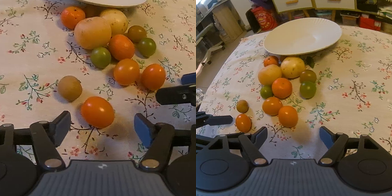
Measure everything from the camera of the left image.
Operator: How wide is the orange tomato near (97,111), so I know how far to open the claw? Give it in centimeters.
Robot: My estimate is 3.6 cm.
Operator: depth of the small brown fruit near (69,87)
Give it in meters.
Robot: I'd estimate 0.169 m.
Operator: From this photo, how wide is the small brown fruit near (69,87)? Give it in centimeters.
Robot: Around 2.7 cm across.
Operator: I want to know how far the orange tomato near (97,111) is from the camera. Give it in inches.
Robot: Approximately 6.3 in.
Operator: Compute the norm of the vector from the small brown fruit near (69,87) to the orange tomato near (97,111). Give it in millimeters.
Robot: ~38 mm
